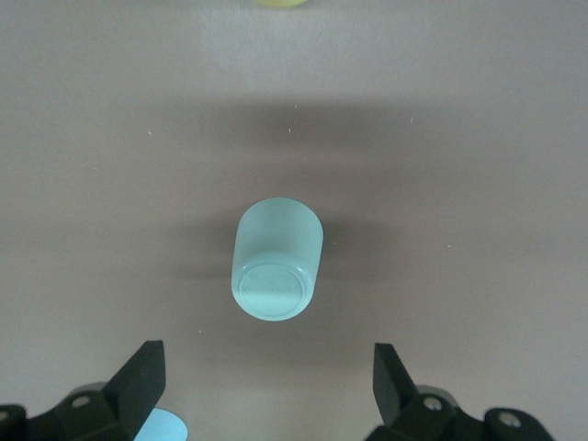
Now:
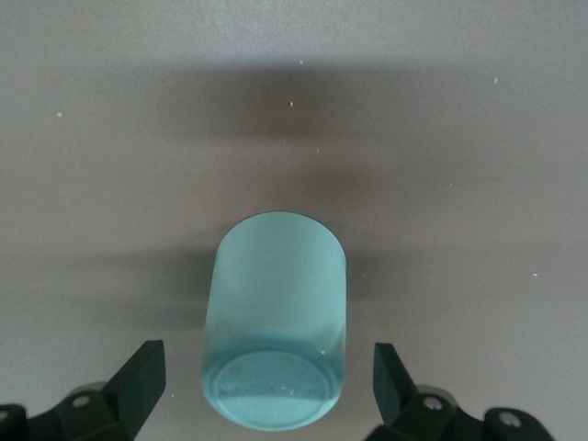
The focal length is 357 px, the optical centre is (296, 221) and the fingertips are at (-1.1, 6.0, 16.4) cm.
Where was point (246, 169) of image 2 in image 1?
[262, 170]
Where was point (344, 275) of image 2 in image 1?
[321, 239]
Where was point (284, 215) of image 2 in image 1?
[283, 199]
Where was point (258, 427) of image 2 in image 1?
[262, 317]
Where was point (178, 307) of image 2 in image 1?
[210, 260]
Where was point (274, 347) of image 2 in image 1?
[275, 262]
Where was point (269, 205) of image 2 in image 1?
[274, 193]
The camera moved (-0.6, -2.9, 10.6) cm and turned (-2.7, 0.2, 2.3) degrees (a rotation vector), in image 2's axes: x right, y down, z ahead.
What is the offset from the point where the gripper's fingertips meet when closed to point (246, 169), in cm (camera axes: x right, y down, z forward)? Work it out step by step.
Match in image 1: (262, 170)
Lens distortion: small, but the parallax is too slight for a reliable depth
Estimated depth ≈ 18.2 cm
Right of the camera = (x − centre x) × depth / focal length = (246 − 296) × 18.2 / 357 = -2.5 cm
Down from the camera = (y − centre y) × depth / focal length = (169 − 221) × 18.2 / 357 = -2.7 cm
From the fingertips = (right, down, depth) − fingertips = (-2.5, -2.7, 18.2) − (-1.1, 6.0, 16.4) = (-1.4, -8.7, 1.8) cm
If I closed now, would that point be between the fingertips? no
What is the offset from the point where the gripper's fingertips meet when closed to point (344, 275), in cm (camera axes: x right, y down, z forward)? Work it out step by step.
Match in image 1: (321, 239)
Lens distortion: small
Without the rotation = (321, 239) rotated by (2.7, -0.2, -2.3) degrees = (320, 221)
Parallax in y = 221 − 275 = -54 px
Pixels from centre = 221 − 221 = 0 px
Depth = (focal length × move down − pixels from centre × move ahead) / parallax = (357 × (-2.9) − 0 × 10.6) / (-54) = (-1035.3 − 0) / (-54) = -1035.3 / (-54) = 19.2 cm
Right of the camera = (x − centre x) × depth / focal length = (344 − 296) × 19.2 / 357 = 2.6 cm
Down from the camera = (y − centre y) × depth / focal length = (275 − 221) × 19.2 / 357 = 2.9 cm
From the fingertips = (right, down, depth) − fingertips = (2.6, 2.9, 19.2) − (-1.1, 6.0, 16.4) = (3.7, -3.1, 2.8) cm
If I closed now, would that point be between the fingertips? no
